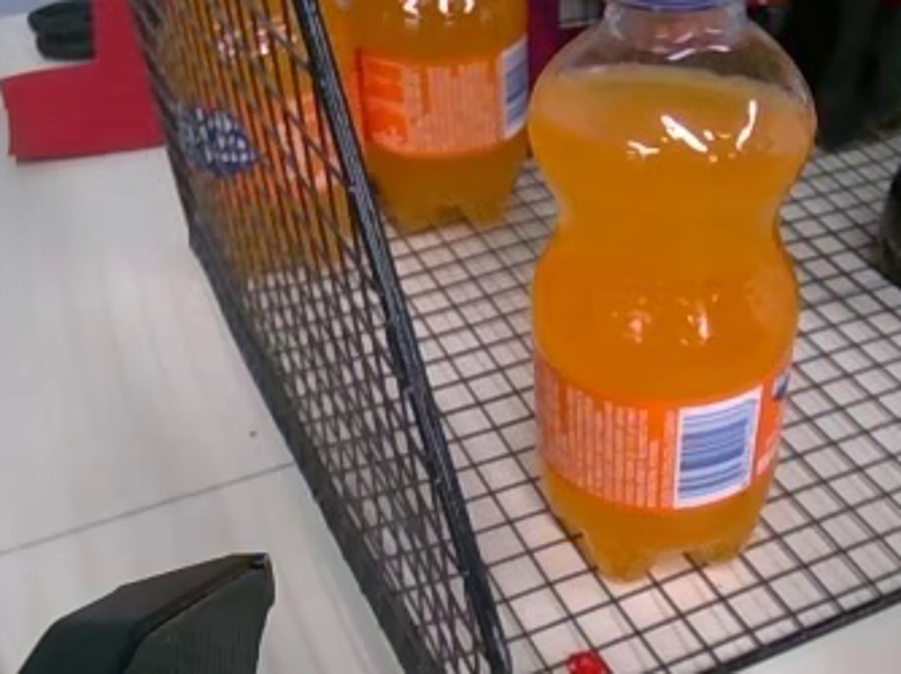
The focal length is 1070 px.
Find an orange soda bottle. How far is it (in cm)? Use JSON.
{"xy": [435, 4], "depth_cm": 33.8}
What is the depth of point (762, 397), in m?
0.244
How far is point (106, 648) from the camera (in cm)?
7.5
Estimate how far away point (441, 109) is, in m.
0.357
